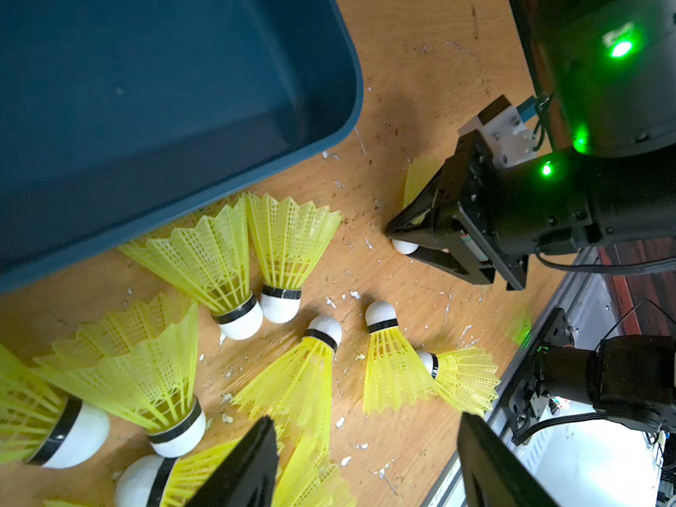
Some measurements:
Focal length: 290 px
Operator: Left or right of the claw is the shuttlecock at (41, 415)? Tell me briefly.
Robot: I'd say left.
Operator: Report the depth value at the shuttlecock at (41, 415). Tell me briefly.
Robot: Looks like 5.0 in.
